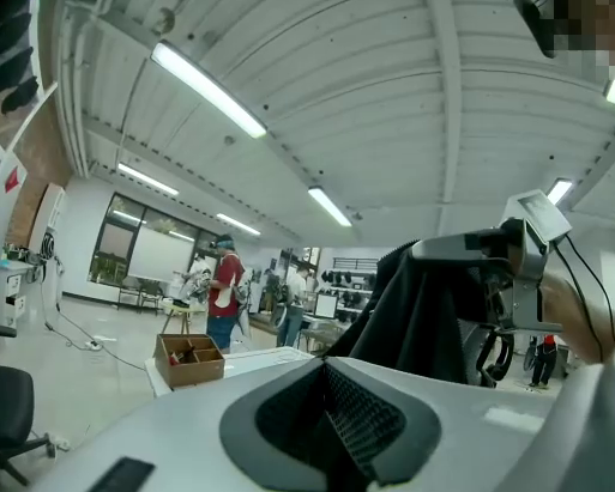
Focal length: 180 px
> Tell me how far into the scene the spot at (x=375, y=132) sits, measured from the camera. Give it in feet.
5.8
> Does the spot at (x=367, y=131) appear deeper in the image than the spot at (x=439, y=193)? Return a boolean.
False
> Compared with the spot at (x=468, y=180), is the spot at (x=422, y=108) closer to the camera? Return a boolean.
True
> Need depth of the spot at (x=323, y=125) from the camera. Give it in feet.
6.1
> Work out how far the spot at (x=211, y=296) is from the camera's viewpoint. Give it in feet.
5.8
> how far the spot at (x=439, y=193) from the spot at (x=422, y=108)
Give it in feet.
4.9
